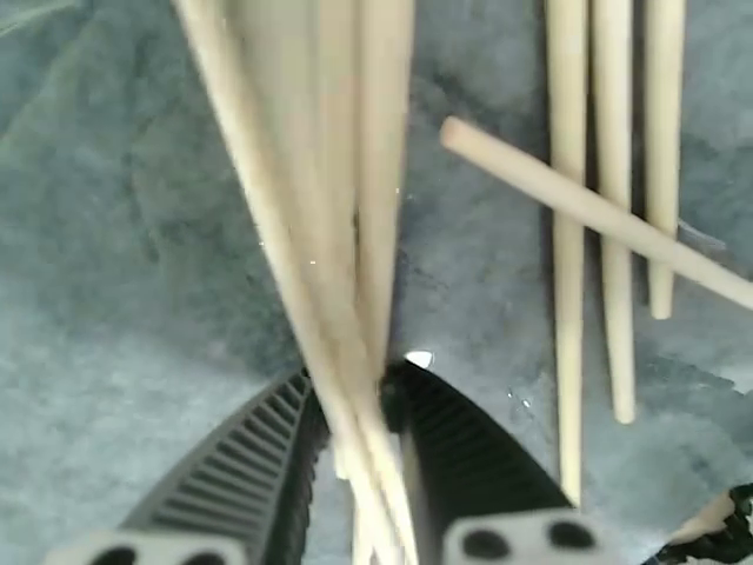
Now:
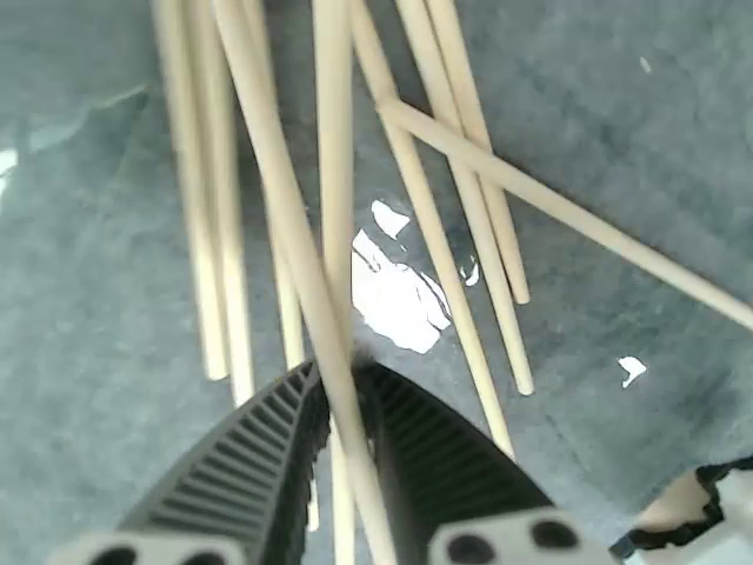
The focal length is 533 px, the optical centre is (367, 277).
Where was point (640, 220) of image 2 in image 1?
out of view
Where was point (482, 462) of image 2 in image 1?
on the gripper
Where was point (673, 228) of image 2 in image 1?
out of view
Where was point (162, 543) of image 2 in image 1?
on the gripper
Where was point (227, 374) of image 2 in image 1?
hidden
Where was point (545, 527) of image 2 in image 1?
on the gripper
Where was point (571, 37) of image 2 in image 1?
out of view
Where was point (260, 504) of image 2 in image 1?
on the gripper
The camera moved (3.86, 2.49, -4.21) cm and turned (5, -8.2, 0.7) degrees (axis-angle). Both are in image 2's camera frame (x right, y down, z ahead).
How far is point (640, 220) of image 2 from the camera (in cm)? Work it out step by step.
Match in image 1: out of view, so can't triangulate
Depth ≈ 15.1 cm
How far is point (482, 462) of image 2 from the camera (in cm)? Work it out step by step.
Match in image 1: it moves with the camera, so can't triangulate
Depth ≈ 9.3 cm
